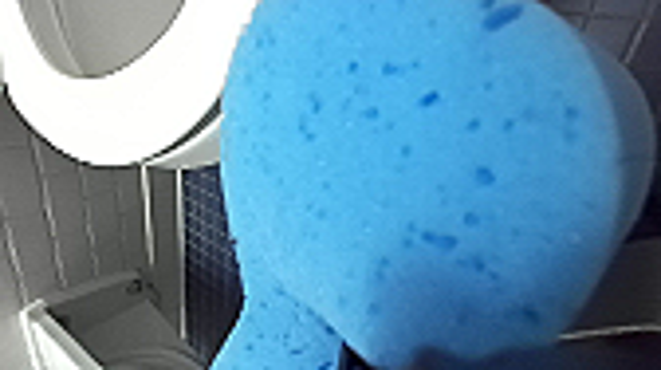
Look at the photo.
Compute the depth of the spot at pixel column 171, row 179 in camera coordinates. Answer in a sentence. Looking through the camera, the spot at pixel column 171, row 179 is about 101.2cm away.
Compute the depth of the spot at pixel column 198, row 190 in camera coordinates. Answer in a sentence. Looking through the camera, the spot at pixel column 198, row 190 is about 99.3cm away.
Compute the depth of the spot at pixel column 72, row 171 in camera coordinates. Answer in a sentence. Looking through the camera, the spot at pixel column 72, row 171 is about 79.8cm away.
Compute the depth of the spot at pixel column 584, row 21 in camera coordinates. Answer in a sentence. Looking through the camera, the spot at pixel column 584, row 21 is about 41.9cm away.
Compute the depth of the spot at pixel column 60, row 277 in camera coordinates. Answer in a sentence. Looking through the camera, the spot at pixel column 60, row 277 is about 85.7cm away.
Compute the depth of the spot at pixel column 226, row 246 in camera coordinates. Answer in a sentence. Looking through the camera, the spot at pixel column 226, row 246 is about 98.4cm away.
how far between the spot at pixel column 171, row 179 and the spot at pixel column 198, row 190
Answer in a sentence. A straight line from the spot at pixel column 171, row 179 to the spot at pixel column 198, row 190 would be 9.7cm long.
